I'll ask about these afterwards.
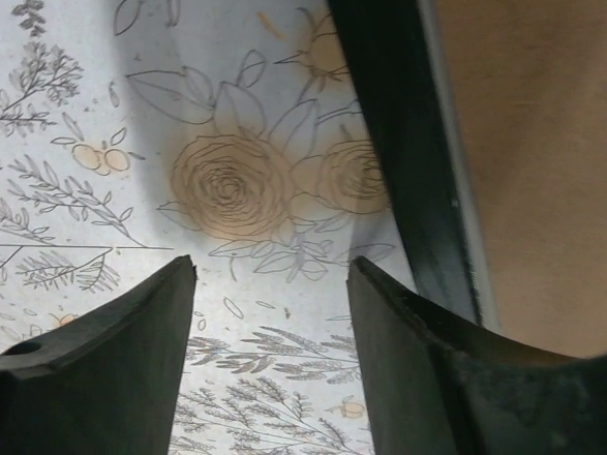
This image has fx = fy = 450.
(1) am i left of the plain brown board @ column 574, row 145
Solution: yes
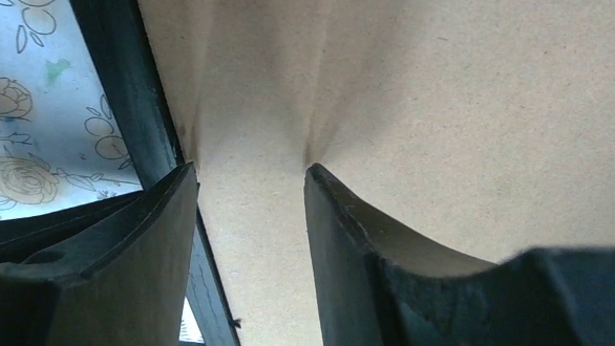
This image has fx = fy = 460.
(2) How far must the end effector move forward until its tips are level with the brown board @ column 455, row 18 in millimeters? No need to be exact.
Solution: about 16 mm
